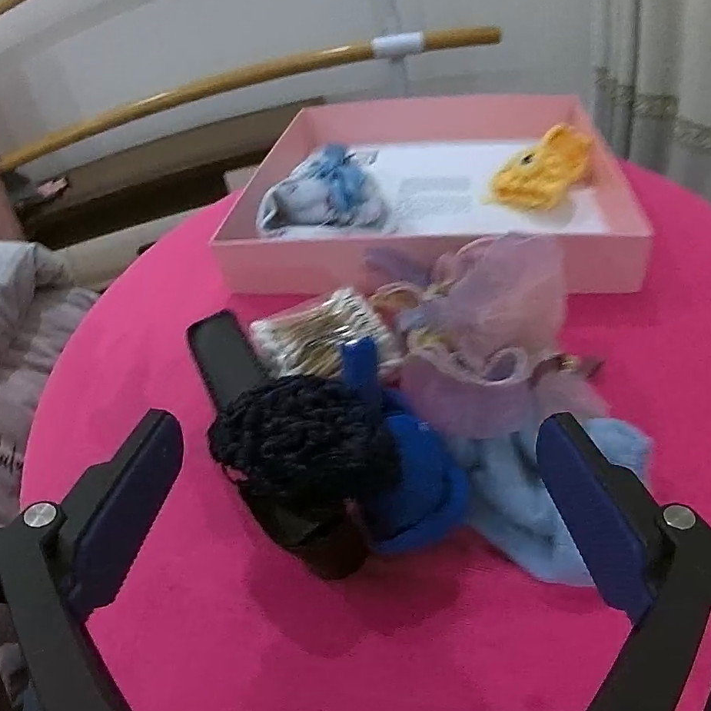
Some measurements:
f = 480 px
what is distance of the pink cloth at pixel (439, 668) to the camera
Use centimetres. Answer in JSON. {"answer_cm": 14.2}
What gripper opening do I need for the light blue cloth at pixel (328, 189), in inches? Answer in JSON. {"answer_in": 2.9}
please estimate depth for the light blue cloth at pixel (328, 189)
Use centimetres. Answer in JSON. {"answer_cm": 30.8}
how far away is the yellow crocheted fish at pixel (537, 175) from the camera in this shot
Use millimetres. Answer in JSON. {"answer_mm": 335}
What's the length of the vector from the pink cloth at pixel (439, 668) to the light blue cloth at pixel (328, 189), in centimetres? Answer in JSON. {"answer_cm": 27.7}
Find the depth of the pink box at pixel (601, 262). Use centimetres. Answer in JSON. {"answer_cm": 26.0}
